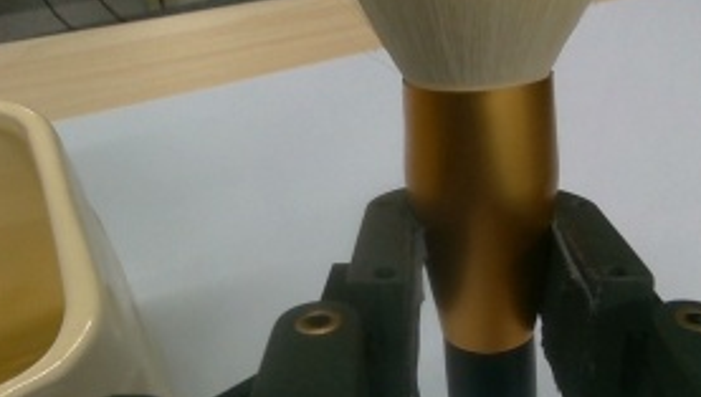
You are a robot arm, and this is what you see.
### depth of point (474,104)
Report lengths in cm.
Approximately 7cm

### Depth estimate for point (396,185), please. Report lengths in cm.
Approximately 28cm

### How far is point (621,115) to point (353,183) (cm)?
Approximately 18cm

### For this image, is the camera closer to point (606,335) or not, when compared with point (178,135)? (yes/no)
Yes

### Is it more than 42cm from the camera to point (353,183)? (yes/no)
No

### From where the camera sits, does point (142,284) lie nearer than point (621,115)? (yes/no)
Yes

